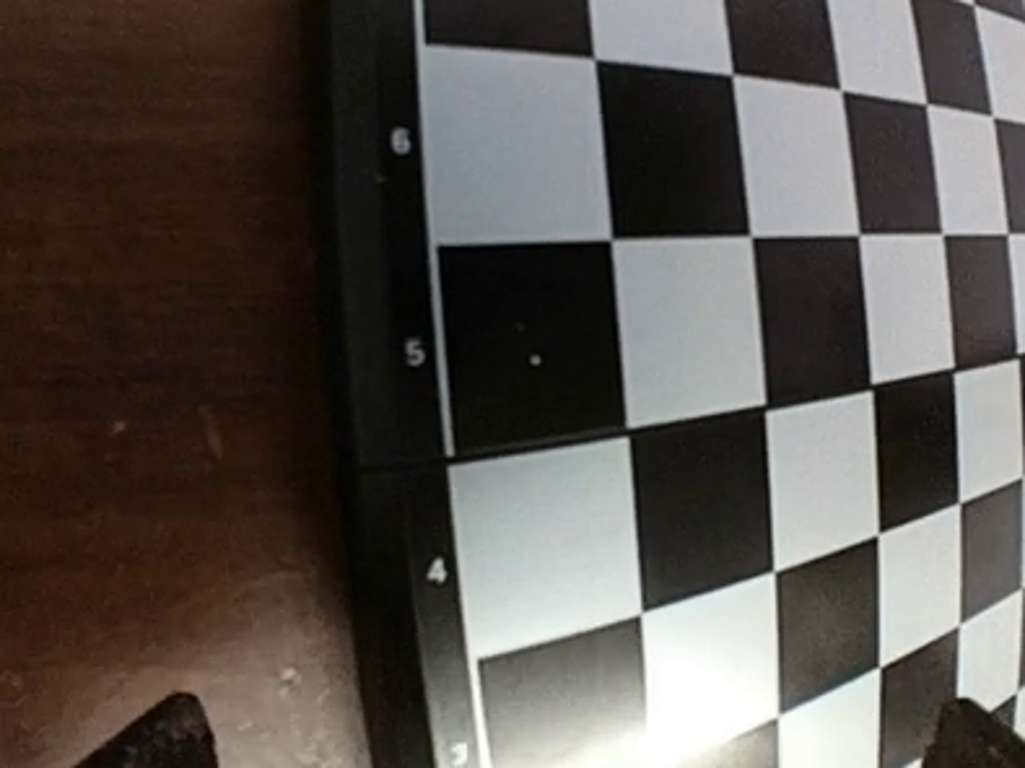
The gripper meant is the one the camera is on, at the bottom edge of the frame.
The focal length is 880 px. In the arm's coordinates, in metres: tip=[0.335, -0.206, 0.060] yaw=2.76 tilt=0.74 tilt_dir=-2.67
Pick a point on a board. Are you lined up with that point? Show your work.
Board: at (733, 265)
Where the gripper would land, going straight down: (441, 670)
Error right in the picture ≈ 0.056 m
Error up in the picture ≈ 0.067 m
Picture right, in the arm's axes = (cos(yaw), sin(yaw)) = (cos(2.76), sin(2.76)) = (-0.928, 0.372)
Picture up, in the arm's axes = (-sin(yaw), cos(yaw)) = (-0.372, -0.928)
Move = error right × picture right + error up × picture up = 0.056 × (-0.928, 0.372) + 0.067 × (-0.372, -0.928) = (-0.077, -0.041) m
New position = tip + move = (0.335, -0.206) + (-0.077, -0.041) = (0.258, -0.247) m
Distance to move = √((-0.077)² + (-0.041)²) = 0.087 m
Lined up (within 0.02 m)? 0.087 ≥ 0.02, so no
